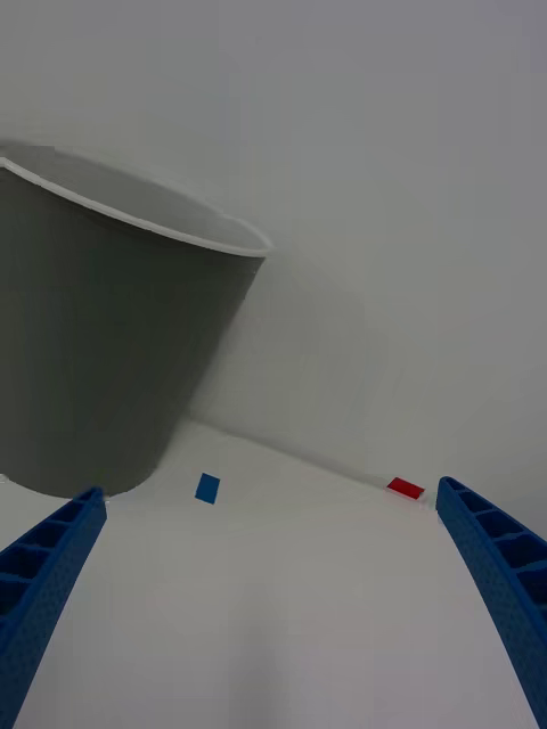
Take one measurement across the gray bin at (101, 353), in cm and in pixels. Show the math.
Actual size ~ 28.4 cm
Opposite edges: (26, 486), (141, 178)
Apparent size = sqrt((141 - 26)**2 + (486 - 178)**2) = 329 px
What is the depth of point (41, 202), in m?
0.243
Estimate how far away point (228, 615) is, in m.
0.320
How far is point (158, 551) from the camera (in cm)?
34.3
